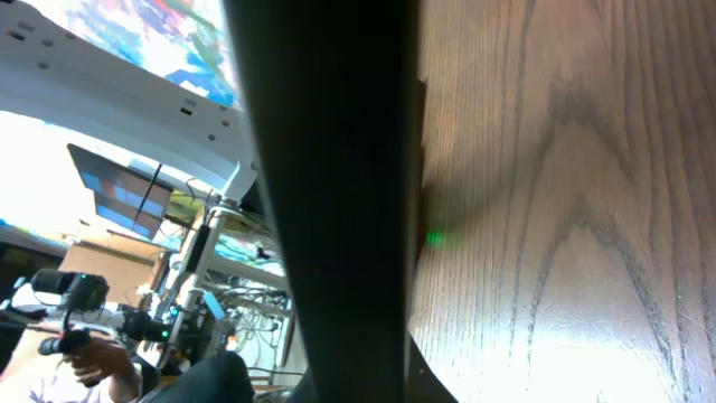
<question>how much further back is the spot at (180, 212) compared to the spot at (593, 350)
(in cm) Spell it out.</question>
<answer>one hundred seventy-one centimetres</answer>
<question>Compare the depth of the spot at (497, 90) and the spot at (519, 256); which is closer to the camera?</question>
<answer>the spot at (519, 256)</answer>
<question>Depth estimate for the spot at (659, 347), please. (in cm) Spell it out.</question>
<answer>seventeen centimetres</answer>
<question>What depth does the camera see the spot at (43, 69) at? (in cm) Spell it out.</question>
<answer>twenty-three centimetres</answer>
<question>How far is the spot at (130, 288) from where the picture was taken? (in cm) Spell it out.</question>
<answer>three hundred forty-nine centimetres</answer>
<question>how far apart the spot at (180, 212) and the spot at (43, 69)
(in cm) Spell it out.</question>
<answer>one hundred eighty-three centimetres</answer>
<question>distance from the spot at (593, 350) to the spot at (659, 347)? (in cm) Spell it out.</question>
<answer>three centimetres</answer>
